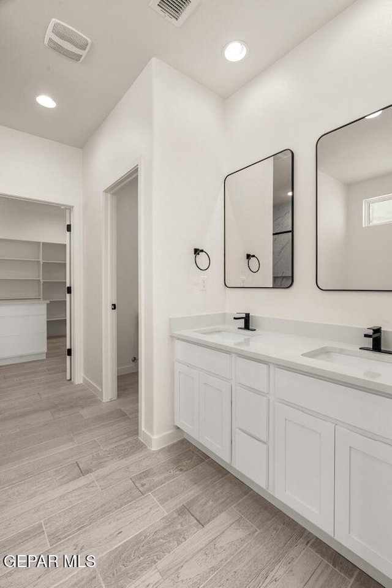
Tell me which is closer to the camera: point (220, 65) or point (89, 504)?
point (89, 504)

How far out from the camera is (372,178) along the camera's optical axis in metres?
1.55

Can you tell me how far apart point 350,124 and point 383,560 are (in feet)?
6.80

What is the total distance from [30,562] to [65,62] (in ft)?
9.95

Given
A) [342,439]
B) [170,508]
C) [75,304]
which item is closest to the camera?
[342,439]

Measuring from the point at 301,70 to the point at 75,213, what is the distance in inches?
106

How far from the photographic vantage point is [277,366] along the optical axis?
1.38 m

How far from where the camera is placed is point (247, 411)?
154cm

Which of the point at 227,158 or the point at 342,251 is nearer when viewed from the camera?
the point at 342,251

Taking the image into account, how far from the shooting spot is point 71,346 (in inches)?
137

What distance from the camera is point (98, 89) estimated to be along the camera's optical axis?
2357 millimetres

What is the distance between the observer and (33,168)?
3.09 metres

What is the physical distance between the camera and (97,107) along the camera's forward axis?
2605 millimetres

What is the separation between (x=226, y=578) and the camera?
114cm

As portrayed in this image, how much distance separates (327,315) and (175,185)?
1.42 metres

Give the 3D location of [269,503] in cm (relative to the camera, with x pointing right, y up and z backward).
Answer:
(41, -116, -153)

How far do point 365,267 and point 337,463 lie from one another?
1.03 m

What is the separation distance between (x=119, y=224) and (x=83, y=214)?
454mm

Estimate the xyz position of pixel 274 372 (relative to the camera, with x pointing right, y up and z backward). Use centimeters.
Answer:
(39, -40, -140)

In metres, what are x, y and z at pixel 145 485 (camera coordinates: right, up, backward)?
(-0.31, -1.16, -1.68)

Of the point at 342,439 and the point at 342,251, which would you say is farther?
the point at 342,251

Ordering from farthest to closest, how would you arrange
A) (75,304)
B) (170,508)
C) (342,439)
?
(75,304) → (170,508) → (342,439)

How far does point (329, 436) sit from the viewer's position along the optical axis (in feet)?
3.83
